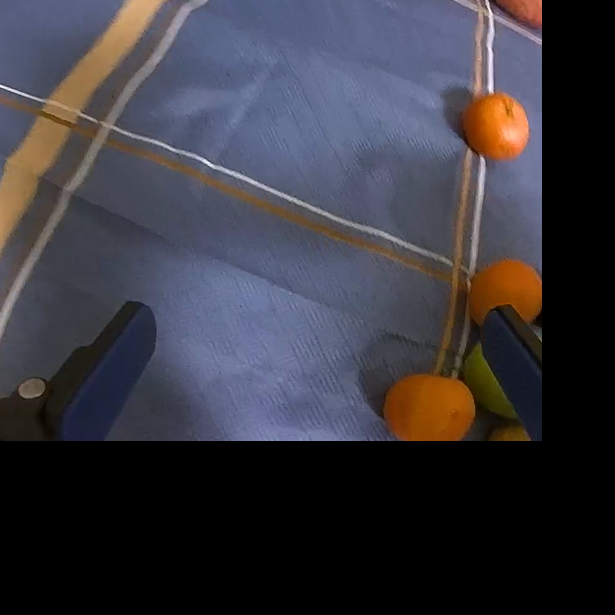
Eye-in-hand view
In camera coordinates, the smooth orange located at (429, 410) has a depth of 12.4 centimetres.
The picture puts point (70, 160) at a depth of 17.9 centimetres.
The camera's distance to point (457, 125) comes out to 20.4 centimetres.
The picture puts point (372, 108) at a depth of 20.3 centimetres.
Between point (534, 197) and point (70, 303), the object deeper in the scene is point (534, 197).
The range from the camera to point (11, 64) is 19.9 centimetres.
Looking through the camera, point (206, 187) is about 18.0 centimetres away.
